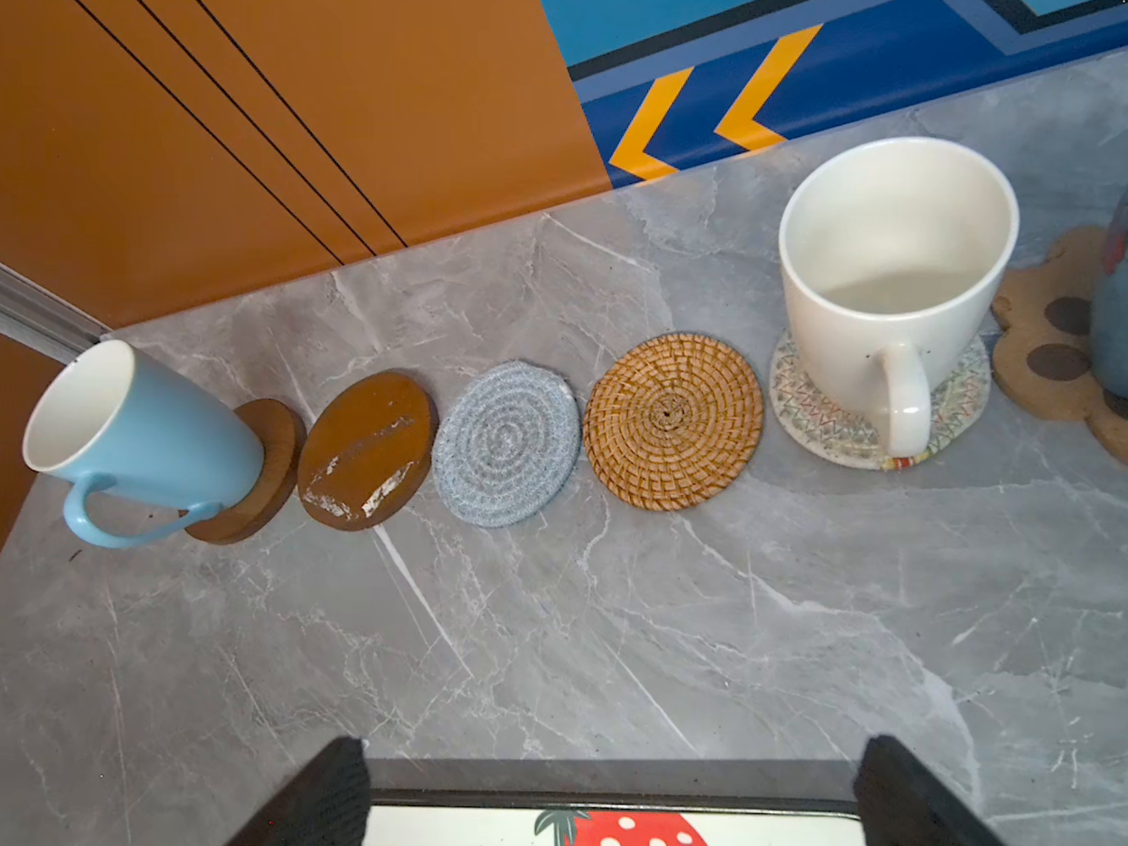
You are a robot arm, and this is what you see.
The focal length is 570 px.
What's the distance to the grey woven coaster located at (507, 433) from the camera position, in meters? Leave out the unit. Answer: 0.37
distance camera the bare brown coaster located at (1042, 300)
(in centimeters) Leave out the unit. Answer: 29
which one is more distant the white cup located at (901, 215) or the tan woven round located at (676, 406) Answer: tan woven round
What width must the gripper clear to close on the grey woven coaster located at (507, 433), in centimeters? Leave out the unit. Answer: 10
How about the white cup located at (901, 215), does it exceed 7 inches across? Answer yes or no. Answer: No
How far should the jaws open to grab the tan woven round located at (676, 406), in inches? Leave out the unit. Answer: 4
